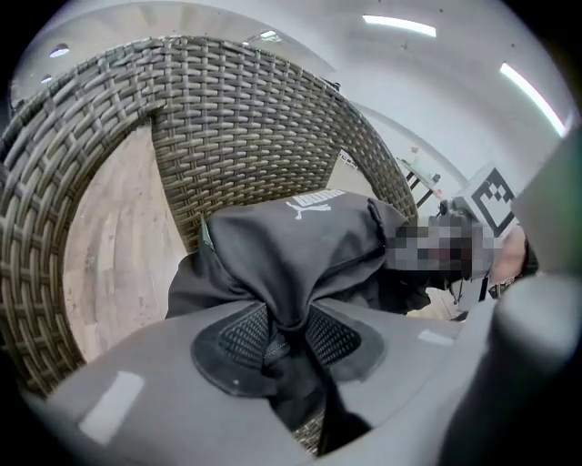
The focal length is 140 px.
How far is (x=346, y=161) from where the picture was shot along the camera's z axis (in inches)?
126.33

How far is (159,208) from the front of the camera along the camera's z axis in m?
0.66

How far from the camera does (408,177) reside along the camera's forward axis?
1.68 meters

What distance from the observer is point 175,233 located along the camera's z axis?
616mm

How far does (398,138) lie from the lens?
7.544 ft

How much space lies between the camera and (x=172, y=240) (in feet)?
1.92
